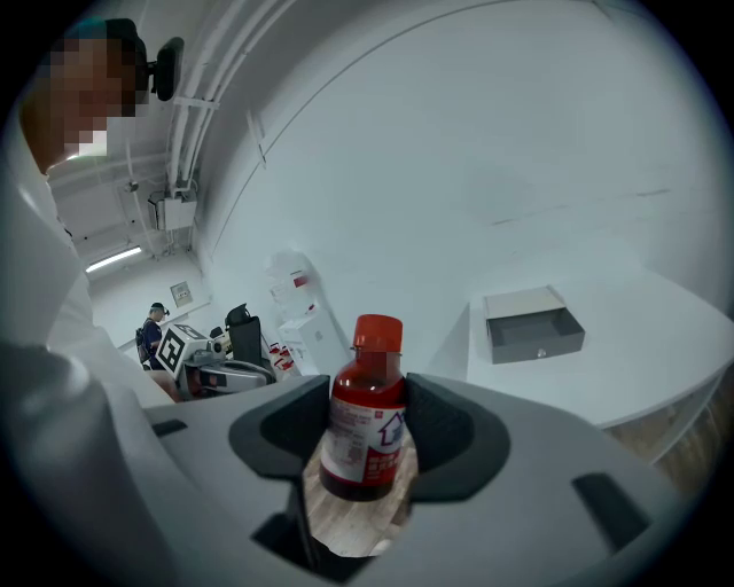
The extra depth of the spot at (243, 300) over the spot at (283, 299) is 37.6 inches.
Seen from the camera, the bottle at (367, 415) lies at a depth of 3.0 inches.
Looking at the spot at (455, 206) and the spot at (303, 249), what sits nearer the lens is the spot at (455, 206).
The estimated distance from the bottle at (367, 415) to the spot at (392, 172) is 33.2 inches.
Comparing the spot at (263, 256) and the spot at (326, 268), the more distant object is the spot at (263, 256).
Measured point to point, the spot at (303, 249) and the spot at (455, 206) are 36.2 inches apart.
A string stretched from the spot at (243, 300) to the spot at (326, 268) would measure 64.6 inches.
